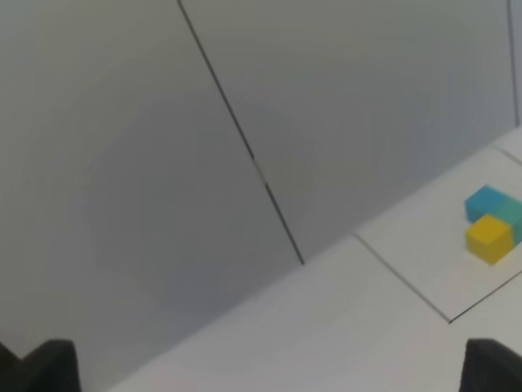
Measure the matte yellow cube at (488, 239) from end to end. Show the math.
Actual span ≈ 5.6 cm
Edges: (474, 254), (506, 222)
Apparent span = √((506 - 474)² + (254 - 222)²) = 45 px
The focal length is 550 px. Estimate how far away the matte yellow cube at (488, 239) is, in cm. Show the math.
Distance = focal length · actual span / apparent span = 550 · 5.6 / 45 = 68.4 cm
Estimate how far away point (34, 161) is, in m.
0.610
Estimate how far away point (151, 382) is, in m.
0.819
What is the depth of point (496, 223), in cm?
70.9
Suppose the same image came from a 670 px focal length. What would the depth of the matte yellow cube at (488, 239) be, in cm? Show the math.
Distance = focal length · actual span / apparent span = 670 · 5.6 / 45 = 83.4 cm
